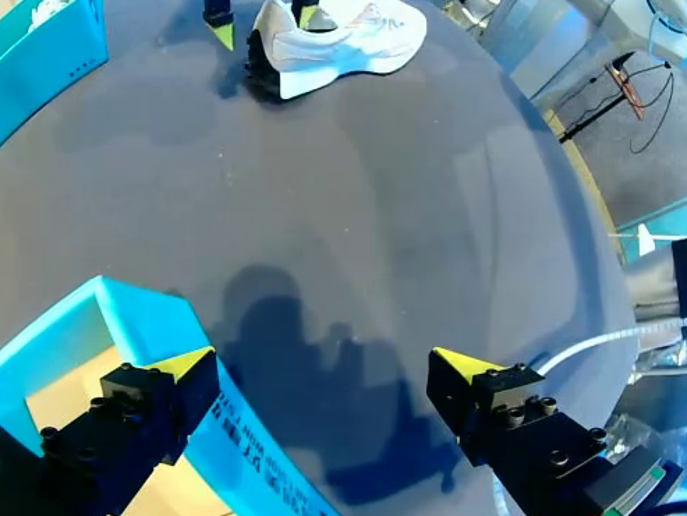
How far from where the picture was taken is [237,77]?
30.6cm

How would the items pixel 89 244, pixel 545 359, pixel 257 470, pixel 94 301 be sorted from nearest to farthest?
1. pixel 94 301
2. pixel 257 470
3. pixel 89 244
4. pixel 545 359

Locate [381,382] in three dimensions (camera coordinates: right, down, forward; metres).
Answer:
(0.038, 0.123, 0.271)

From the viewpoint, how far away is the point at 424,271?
0.30m

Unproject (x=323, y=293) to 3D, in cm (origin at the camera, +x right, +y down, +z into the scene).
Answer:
(-1.8, 3.4, 27.7)

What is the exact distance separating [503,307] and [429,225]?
13.9cm

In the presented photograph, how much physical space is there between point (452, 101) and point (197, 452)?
0.48m

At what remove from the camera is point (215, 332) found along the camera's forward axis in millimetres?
247

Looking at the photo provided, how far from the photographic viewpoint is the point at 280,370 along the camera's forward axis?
25.4 cm

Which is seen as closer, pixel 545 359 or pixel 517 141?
pixel 545 359

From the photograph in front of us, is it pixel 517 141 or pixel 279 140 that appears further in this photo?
pixel 517 141

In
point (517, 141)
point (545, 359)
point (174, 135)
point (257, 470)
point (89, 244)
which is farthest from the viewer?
point (517, 141)

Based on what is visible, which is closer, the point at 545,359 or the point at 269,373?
the point at 269,373

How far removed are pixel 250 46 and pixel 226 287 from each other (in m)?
0.26

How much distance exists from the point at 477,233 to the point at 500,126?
0.669ft

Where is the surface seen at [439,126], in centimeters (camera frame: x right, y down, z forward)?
(13.1, -17.3, 35.2)

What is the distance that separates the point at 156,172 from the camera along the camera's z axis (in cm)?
26.3

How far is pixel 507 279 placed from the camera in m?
0.33

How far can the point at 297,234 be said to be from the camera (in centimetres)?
28.3

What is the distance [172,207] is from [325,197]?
160mm

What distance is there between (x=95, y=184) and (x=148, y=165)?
0.247 ft

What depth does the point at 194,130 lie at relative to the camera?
0.28 m

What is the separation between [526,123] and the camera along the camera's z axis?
0.40 m
